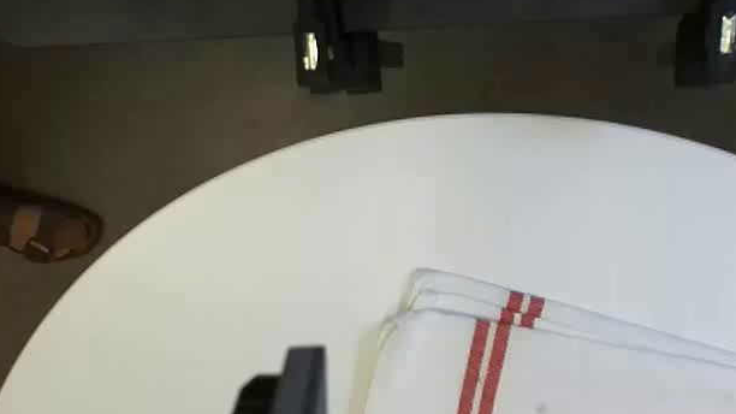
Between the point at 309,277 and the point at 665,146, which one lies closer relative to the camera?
the point at 665,146

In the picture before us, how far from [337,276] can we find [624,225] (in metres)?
0.204

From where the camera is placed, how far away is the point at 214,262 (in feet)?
2.162

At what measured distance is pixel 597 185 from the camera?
0.584 m

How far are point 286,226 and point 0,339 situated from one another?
151.7 centimetres

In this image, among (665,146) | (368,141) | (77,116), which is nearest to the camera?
(665,146)

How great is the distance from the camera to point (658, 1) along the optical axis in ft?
1.831

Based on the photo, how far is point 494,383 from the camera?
2.015 feet

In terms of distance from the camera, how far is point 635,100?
1387 millimetres

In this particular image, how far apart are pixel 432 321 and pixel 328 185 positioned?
0.121 m

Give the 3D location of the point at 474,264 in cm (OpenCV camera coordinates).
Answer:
(7.4, 4.0, 60.9)

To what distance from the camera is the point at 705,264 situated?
22.70 inches

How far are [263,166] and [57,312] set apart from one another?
216 millimetres

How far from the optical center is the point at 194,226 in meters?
0.659

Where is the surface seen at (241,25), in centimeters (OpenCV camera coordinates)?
(-8.7, -12.4, 62.5)

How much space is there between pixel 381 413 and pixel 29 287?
144.8cm

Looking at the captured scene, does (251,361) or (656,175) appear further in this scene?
(251,361)

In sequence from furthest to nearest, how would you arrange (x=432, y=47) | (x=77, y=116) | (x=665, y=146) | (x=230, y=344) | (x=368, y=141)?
(x=77, y=116)
(x=432, y=47)
(x=230, y=344)
(x=368, y=141)
(x=665, y=146)

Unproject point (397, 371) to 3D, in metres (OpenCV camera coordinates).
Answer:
(0.021, 0.119, 0.629)

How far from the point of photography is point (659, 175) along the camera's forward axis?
0.574 metres

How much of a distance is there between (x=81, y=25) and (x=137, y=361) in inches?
9.95

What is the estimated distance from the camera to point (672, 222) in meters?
0.577

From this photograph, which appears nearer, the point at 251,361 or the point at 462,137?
the point at 462,137
